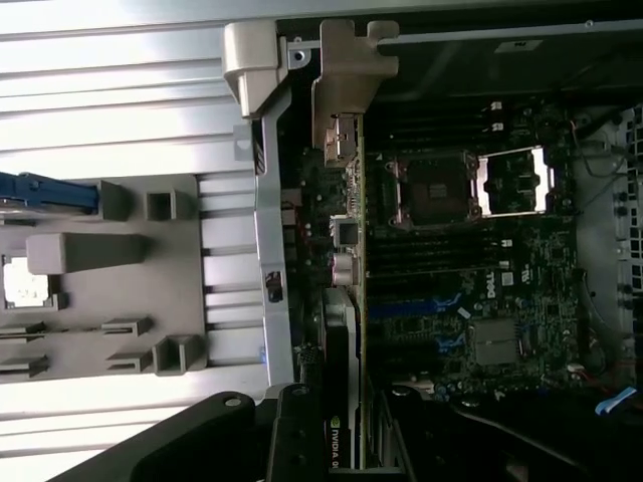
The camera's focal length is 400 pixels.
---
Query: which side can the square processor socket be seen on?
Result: Right
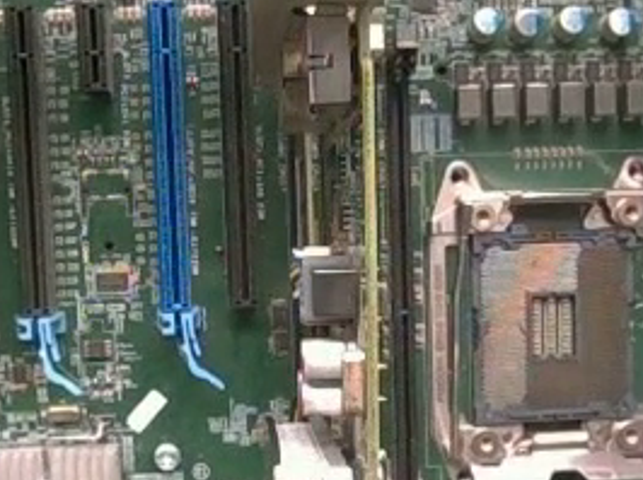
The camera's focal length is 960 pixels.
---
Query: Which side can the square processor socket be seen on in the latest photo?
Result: Right
